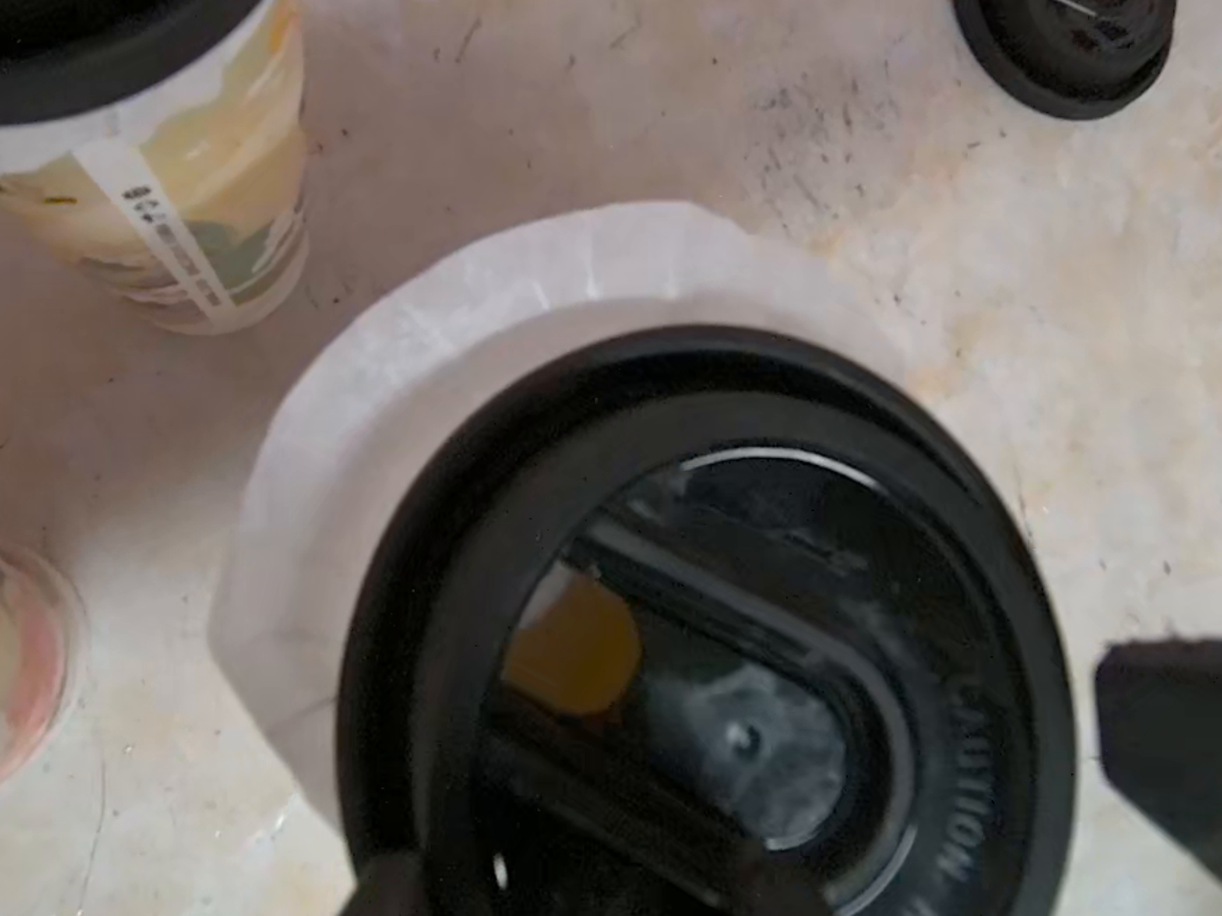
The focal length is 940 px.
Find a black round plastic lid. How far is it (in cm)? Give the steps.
Pixel: (703, 622)
Opposite edges: (424, 861), (1041, 592)
Apparent span = √((1041 − 424)² + (861 − 592)²) = 673 px
True span ≈ 7.2 cm
Depth = focal length × true span ÷ apparent span = 940 × 7.2 ÷ 673 = 10.1 cm
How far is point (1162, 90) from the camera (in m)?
0.372
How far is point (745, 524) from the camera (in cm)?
10.4
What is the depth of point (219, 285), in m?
0.231
